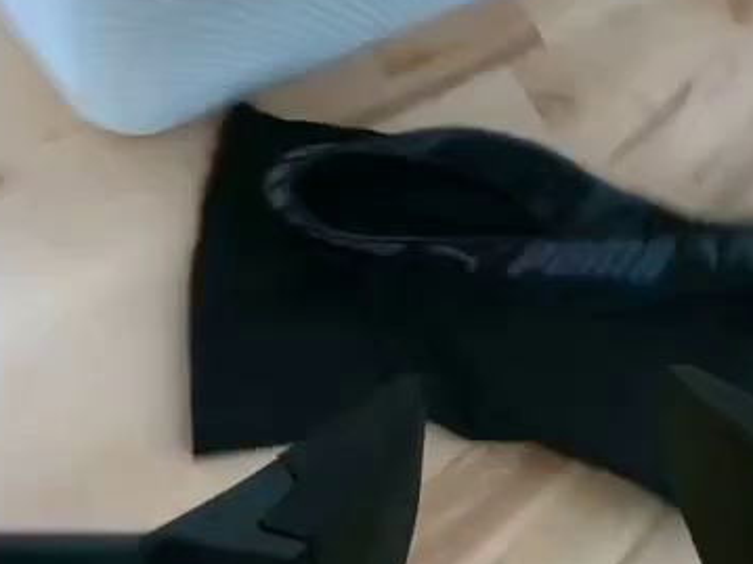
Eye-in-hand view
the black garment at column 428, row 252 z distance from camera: 11.3 inches.
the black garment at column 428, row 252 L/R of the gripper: Left.
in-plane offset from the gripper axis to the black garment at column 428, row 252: Left by 1.3 inches, then down by 1.1 inches.
